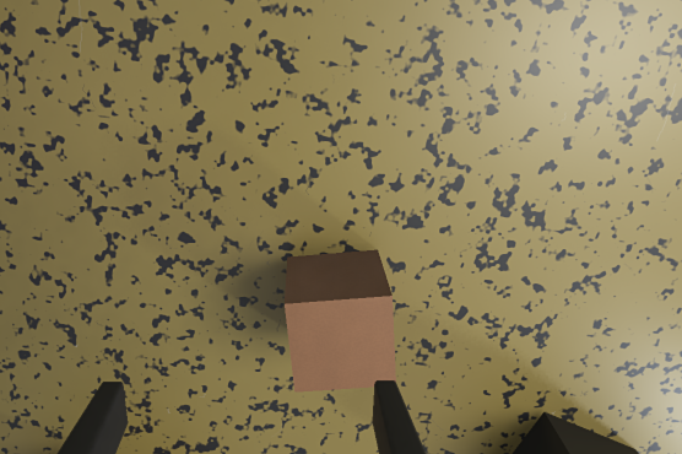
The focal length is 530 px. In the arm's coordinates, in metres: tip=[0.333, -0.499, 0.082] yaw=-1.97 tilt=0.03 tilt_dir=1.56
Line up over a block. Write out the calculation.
Block: pixel (339, 320)
Going straight down, the gripper lands at: (270, 247)
Error right in the image: about 0.026 m
Error up in the image: about -0.011 m
Image right, in the arm's axes = (cos(yaw), sin(yaw)) = (cos(-1.97), sin(-1.97)) = (-0.389, -0.921)
Image up, in the arm's axes = (-sin(yaw), cos(yaw)) = (0.921, -0.389)
Move = error right * image right + error up * image up = 0.026 * (-0.389, -0.921) + (-0.011) * (0.921, -0.389) = (-0.020, -0.020) m
New position = tip + move = (0.333, -0.499) + (-0.020, -0.020) = (0.313, -0.519) m
Distance to move = sqrt((-0.020)^2 + (-0.020)^2) = 0.028 m
Lined up already (within 0.02 m)? 0.028 >= 0.02, so no
